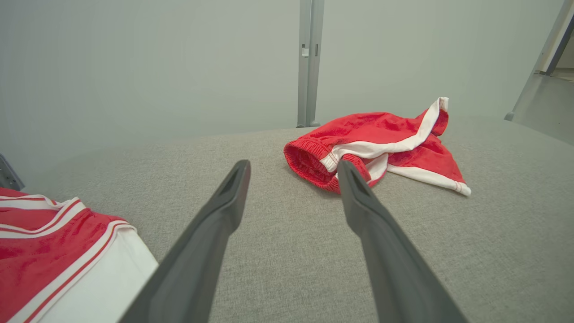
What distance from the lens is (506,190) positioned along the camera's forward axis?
0.284 metres

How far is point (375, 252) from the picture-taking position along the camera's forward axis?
69 millimetres

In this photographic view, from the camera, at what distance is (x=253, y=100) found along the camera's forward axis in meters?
0.638

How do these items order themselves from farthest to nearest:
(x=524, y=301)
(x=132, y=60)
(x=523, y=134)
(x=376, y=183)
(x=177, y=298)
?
(x=132, y=60) → (x=523, y=134) → (x=376, y=183) → (x=524, y=301) → (x=177, y=298)

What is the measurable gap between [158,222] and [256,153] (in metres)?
0.167

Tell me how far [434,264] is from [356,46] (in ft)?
1.850

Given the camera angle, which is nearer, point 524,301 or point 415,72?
point 524,301

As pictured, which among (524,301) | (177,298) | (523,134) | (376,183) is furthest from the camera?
(523,134)

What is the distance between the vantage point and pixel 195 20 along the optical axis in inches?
20.28

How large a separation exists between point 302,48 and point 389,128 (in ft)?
1.158

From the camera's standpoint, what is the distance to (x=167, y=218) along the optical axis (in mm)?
238

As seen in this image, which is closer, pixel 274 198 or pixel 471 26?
pixel 274 198

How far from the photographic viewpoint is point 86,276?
7.02 inches

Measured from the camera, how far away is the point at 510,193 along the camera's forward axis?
0.915ft

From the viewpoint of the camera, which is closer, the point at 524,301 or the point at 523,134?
the point at 524,301

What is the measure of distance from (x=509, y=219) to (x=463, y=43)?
66.1 centimetres

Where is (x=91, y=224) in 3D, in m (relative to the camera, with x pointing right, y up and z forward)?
(-0.199, -0.072, 0.215)

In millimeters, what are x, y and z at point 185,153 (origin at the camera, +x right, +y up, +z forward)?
(-163, 3, 351)

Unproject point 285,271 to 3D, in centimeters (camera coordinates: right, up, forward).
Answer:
(-0.1, -10.3, 19.2)

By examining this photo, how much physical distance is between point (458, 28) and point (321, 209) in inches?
29.47

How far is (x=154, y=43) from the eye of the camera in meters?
0.523

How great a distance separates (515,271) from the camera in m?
0.190

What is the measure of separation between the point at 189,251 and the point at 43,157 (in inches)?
33.64
